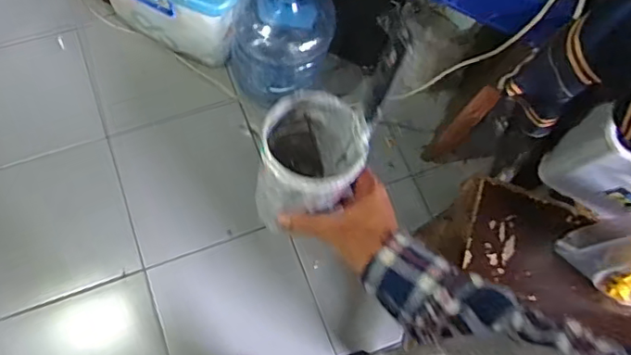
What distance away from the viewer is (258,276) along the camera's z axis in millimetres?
1628

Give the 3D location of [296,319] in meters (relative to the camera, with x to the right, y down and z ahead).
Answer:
(-0.060, 0.404, 1.635)

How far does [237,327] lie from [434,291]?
3.909 ft

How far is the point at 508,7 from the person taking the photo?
41.66 inches

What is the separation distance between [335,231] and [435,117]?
1.29m

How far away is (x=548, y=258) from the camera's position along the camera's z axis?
4.032ft

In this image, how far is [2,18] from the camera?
197.5 cm

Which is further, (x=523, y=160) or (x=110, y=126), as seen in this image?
(x=110, y=126)

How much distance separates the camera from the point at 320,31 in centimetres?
154.8

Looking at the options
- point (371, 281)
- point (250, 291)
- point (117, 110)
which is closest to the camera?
point (371, 281)

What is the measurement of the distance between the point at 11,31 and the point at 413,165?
1.57 metres

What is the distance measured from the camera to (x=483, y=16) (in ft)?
3.59

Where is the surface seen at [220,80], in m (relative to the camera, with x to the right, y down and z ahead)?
(-0.318, -0.321, 1.784)

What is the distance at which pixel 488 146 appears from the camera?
5.553 feet

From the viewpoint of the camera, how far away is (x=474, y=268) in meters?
1.15

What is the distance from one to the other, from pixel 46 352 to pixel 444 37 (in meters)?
1.39

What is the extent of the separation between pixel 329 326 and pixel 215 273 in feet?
1.17

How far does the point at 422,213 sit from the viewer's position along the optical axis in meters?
1.80

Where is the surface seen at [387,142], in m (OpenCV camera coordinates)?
(0.215, -0.112, 1.726)

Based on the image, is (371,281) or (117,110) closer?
(371,281)

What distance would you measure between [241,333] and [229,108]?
2.425 feet

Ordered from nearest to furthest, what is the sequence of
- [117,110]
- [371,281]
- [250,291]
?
[371,281], [250,291], [117,110]

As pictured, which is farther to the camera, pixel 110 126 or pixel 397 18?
pixel 110 126
